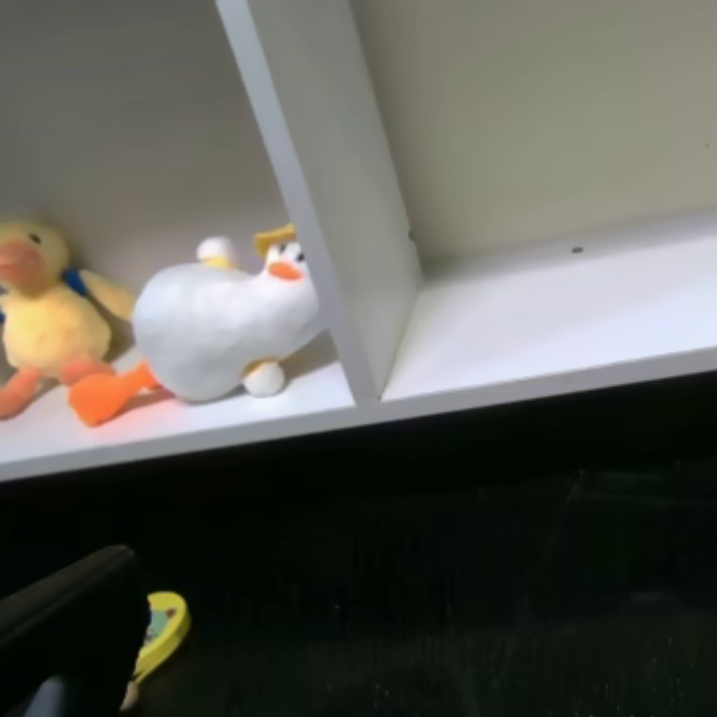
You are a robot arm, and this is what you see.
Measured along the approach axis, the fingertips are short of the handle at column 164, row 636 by 14.4 cm.
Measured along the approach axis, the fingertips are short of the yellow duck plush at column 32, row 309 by 31.8 cm.
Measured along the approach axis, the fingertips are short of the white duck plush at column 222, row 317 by 23.6 cm.
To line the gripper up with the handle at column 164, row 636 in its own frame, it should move 14.8 cm to the left and 19.8 cm down.
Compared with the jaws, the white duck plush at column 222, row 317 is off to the left.
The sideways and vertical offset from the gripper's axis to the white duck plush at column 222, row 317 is 12.7 cm to the left and 6.6 cm down.
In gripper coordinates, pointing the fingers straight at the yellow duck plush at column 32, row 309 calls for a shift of 28.8 cm to the left and 9.8 cm down.
